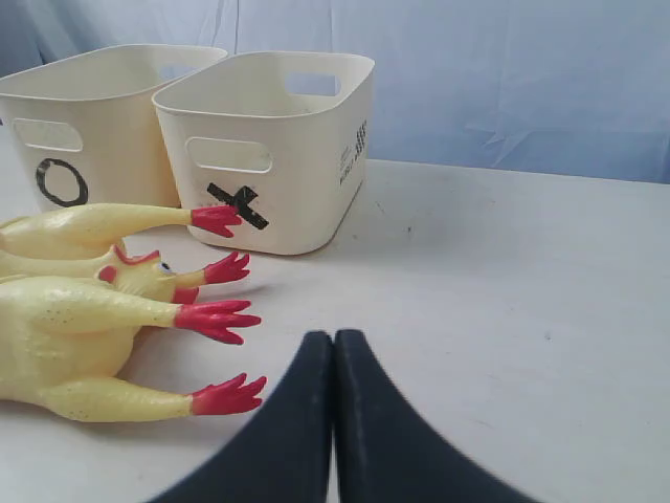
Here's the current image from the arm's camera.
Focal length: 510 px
camera distance: pixel (173, 332) less than pixel (611, 206)? Reply YES or NO. -> YES
Which sits in front relative to the camera, pixel (644, 46) or pixel (538, 370)? -> Pixel (538, 370)
how far away is pixel (506, 383) from the camera in this shot -> 14.1 inches
Checking: how far is pixel (440, 374) from my camera right now? -> 14.4 inches
If you stretched a string from pixel (20, 190) straight to pixel (440, 374), how long would it be? -> 21.6 inches
distance camera pixel (20, 190) -> 24.9 inches
